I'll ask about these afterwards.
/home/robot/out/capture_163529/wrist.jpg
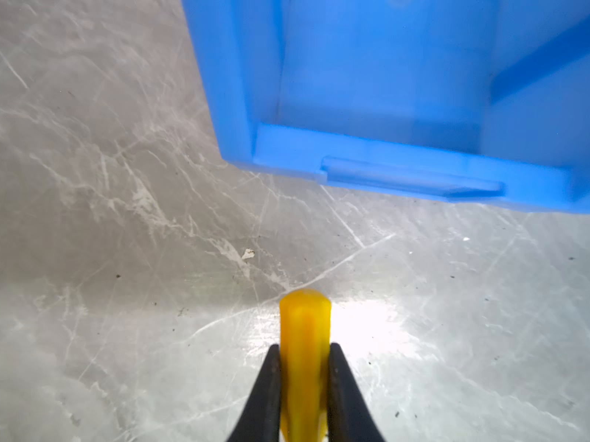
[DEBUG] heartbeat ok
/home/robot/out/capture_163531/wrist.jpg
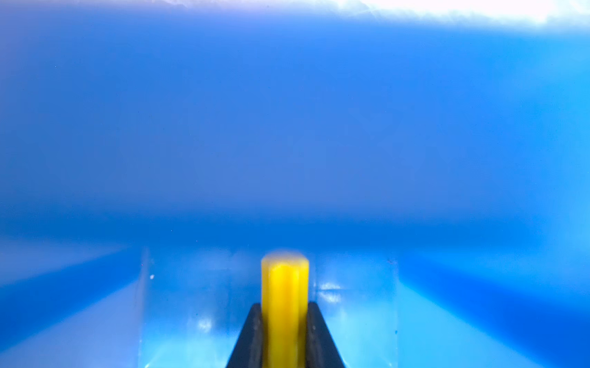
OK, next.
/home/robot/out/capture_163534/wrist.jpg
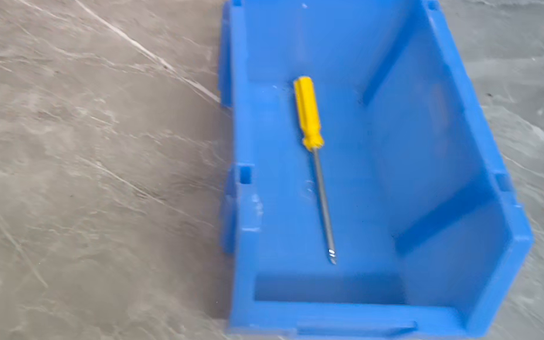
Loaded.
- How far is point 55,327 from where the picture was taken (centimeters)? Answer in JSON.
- {"estimate_cm": 26.4}
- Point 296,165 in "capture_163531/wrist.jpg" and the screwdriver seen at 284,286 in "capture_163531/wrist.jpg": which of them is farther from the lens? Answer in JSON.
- {"estimate": "point 296,165 in \"capture_163531/wrist.jpg\""}
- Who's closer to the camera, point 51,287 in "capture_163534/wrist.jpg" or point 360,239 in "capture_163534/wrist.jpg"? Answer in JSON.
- {"estimate": "point 51,287 in \"capture_163534/wrist.jpg\""}
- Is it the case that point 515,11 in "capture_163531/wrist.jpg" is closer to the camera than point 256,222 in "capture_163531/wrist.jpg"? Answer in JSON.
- {"estimate": false}
